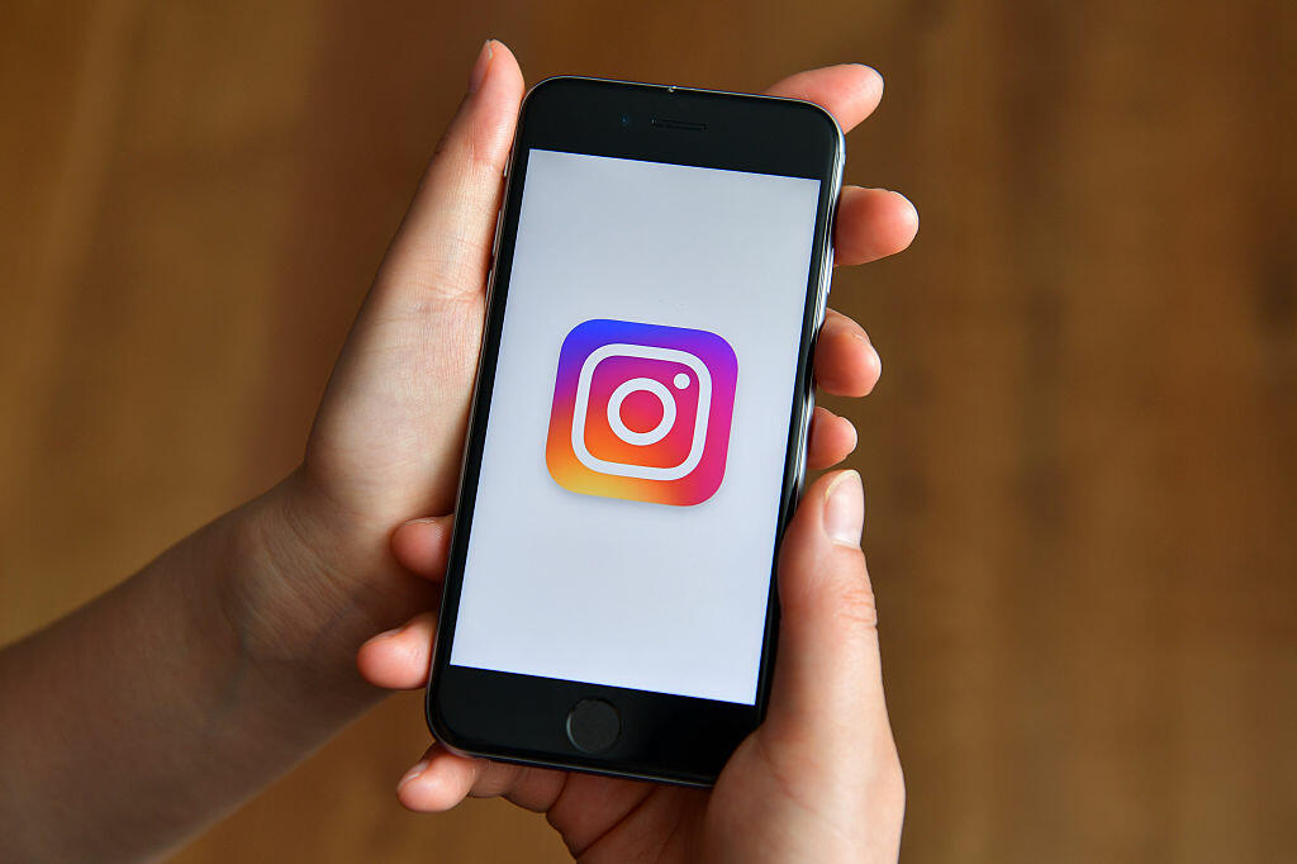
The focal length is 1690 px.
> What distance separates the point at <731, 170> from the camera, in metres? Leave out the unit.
0.343
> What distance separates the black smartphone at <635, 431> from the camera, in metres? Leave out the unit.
0.338
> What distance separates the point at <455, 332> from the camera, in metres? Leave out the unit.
0.356
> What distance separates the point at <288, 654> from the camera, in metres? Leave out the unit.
0.377
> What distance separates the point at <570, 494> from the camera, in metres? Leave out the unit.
0.335
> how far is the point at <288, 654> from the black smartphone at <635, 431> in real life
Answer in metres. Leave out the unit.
0.100
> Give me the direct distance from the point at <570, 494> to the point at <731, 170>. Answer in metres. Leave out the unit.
0.073
